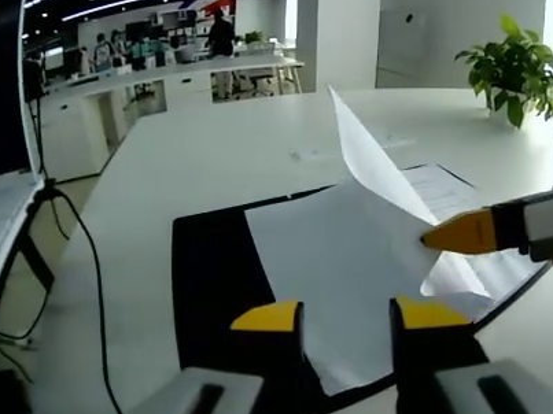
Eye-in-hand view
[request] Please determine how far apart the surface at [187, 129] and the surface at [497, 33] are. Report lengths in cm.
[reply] 271.3 cm.
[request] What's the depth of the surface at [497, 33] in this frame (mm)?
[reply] 1679 mm.
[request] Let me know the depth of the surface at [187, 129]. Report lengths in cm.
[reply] 80.1 cm.
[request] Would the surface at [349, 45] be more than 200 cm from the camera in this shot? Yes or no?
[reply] Yes.
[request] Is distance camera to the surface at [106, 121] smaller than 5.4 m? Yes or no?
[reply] Yes.
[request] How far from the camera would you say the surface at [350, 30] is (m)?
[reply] 2.486 m.
